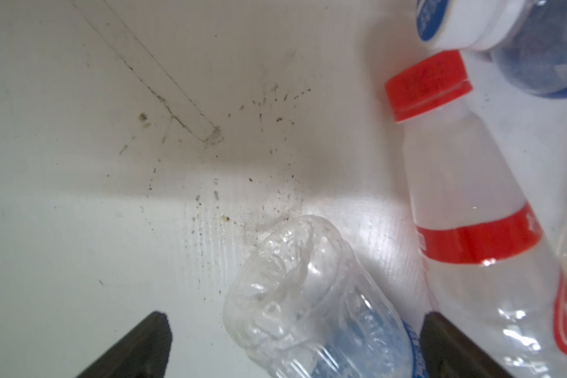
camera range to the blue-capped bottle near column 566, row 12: 7.3 cm
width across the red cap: 1.7 cm
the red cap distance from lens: 9.5 cm
